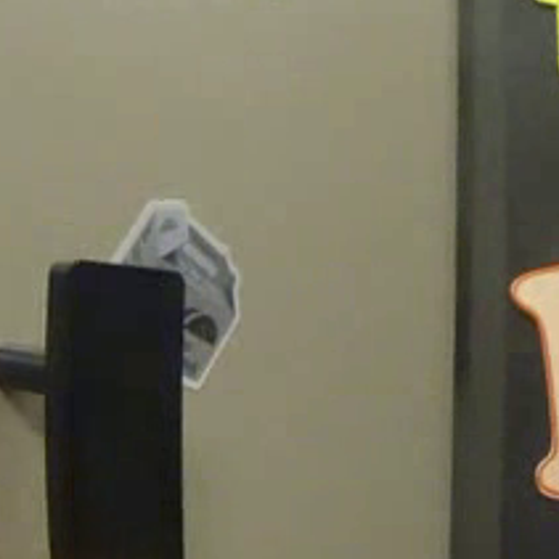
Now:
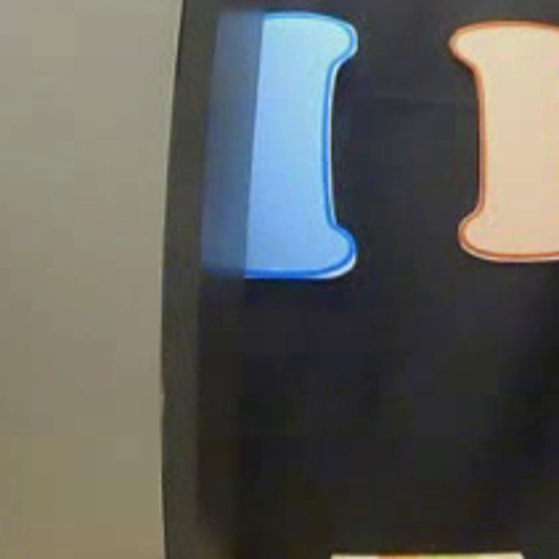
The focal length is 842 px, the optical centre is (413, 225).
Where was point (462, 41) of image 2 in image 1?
[523, 281]
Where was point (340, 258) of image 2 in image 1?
hidden
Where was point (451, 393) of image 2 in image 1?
out of view
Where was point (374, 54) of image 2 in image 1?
hidden
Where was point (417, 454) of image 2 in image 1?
out of view
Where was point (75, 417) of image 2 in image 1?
out of view
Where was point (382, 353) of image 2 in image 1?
out of view
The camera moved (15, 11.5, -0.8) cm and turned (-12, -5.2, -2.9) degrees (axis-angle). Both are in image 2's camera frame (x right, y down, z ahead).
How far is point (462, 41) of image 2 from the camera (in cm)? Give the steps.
Same point in image 1: (523, 281)
Lens distortion: too large to triangulate
Depth ≈ 89.3 cm
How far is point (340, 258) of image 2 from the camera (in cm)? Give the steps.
Same point in image 1: hidden, so can't triangulate
Depth ≈ 80.3 cm
